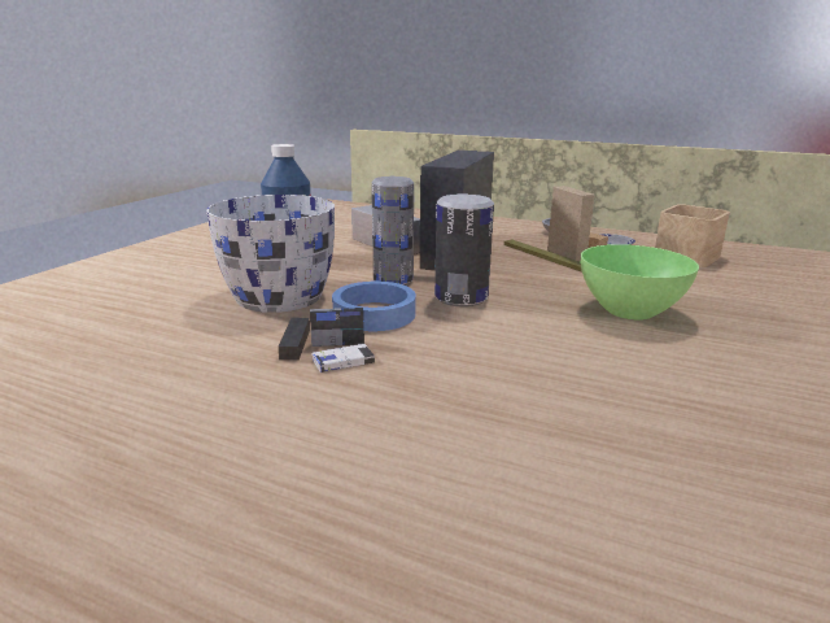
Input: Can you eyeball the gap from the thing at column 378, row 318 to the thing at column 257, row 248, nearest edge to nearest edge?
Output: 0.9 inches
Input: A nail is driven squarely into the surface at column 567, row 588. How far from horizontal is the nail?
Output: 90°
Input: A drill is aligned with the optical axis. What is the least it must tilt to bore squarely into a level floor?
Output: 68°
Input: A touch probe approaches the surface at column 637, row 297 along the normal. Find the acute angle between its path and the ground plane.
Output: 26°
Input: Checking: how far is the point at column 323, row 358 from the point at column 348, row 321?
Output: 2.1 inches
